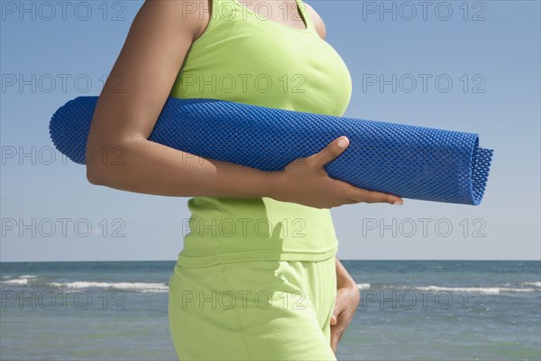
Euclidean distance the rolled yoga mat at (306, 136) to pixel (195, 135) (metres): 0.16
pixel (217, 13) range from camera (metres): 1.51
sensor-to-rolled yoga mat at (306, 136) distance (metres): 1.47
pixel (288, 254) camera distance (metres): 1.51
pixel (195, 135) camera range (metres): 1.50
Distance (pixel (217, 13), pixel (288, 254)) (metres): 0.35
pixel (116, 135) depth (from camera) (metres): 1.47
